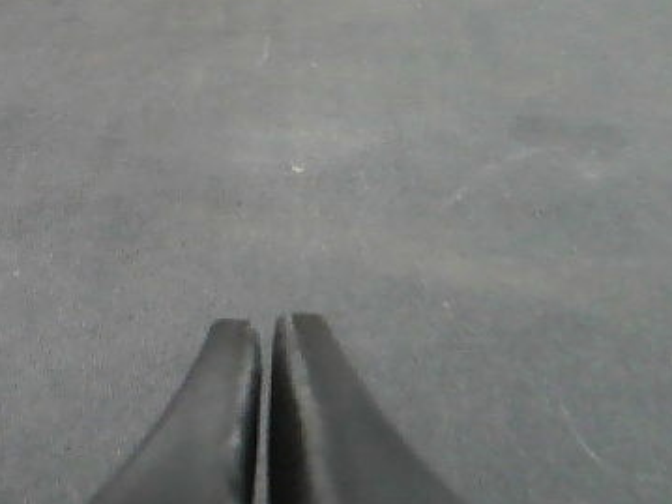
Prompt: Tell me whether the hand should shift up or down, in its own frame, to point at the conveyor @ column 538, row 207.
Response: Move down.

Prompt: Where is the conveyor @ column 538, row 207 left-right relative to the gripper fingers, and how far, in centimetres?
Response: Approximately 14.1 centimetres to the right.

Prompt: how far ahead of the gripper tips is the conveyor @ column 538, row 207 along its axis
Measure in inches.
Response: Around 12.8 inches to go.

